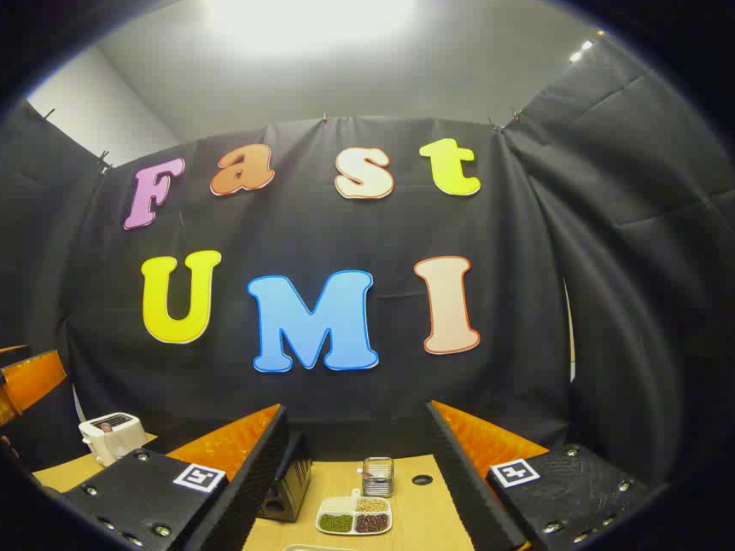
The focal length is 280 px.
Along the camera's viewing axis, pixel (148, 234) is 72.7 cm out.
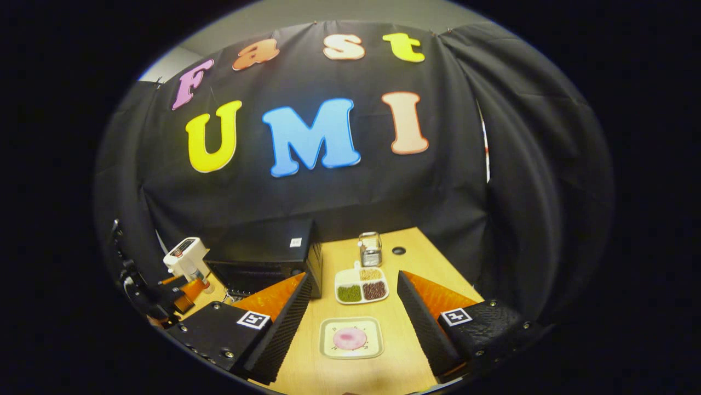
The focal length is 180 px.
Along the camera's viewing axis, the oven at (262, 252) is 40.2 cm out.
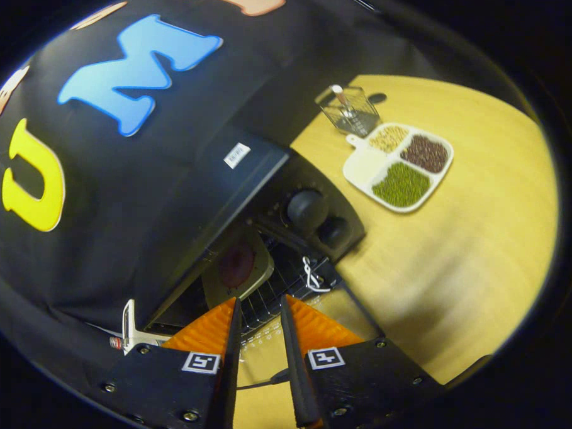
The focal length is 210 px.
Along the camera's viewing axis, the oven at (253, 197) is 15.1 cm out.
